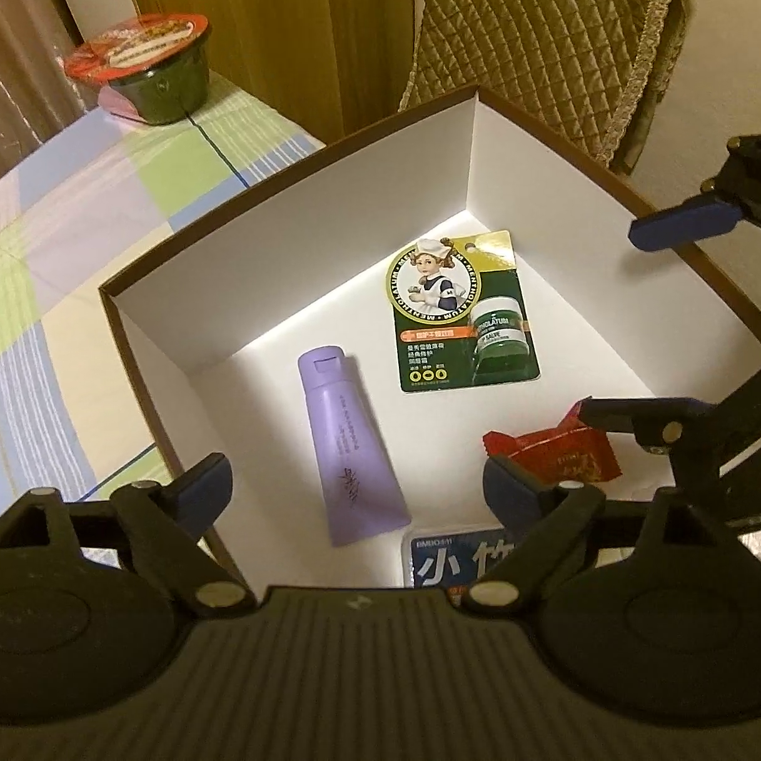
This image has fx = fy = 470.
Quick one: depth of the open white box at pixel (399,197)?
28.8cm
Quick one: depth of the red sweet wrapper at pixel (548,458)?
23.1cm
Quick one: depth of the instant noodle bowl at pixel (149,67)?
35.1cm
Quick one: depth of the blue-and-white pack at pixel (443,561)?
21.0cm
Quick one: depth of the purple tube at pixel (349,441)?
25.5cm
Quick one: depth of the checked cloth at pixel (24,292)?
35.7cm
